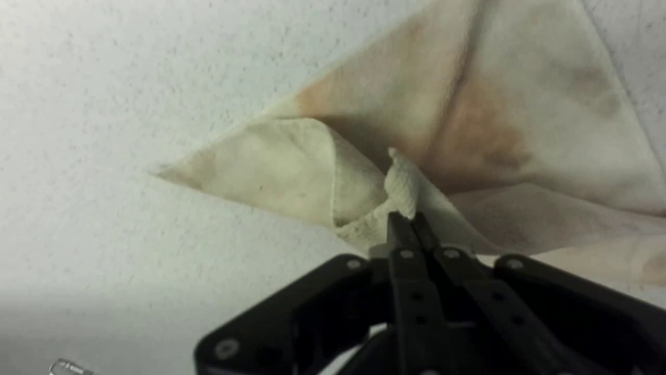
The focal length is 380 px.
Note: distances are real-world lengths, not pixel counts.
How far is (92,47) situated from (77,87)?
0.111 feet

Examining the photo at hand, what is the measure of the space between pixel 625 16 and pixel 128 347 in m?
0.492

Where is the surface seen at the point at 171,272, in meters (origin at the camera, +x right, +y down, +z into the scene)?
(-0.144, 0.074, 0.336)

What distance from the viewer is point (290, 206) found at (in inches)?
11.09

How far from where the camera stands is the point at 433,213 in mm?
181

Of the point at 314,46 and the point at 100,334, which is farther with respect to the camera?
the point at 100,334

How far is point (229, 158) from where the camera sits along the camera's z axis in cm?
27.0

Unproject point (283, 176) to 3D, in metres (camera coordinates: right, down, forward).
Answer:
(-0.036, -0.008, 0.270)

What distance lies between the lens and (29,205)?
12.80 inches

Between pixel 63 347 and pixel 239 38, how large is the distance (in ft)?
1.344

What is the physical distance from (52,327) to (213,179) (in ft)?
0.954

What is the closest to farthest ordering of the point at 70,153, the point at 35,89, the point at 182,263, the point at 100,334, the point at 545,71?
the point at 545,71, the point at 35,89, the point at 70,153, the point at 182,263, the point at 100,334

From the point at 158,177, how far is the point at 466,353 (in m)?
0.264

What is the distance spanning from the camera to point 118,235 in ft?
1.065

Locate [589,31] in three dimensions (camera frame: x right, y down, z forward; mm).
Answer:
(131, -80, 196)

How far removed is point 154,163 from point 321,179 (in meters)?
0.127

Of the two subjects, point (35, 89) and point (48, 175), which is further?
point (48, 175)

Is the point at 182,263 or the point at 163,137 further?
the point at 182,263

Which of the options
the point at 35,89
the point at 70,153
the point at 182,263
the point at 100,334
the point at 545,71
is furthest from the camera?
the point at 100,334

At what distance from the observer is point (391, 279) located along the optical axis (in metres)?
0.111

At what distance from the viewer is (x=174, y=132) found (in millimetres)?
268

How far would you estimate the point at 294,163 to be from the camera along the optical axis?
0.865 feet

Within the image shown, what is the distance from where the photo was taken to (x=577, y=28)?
7.71 inches
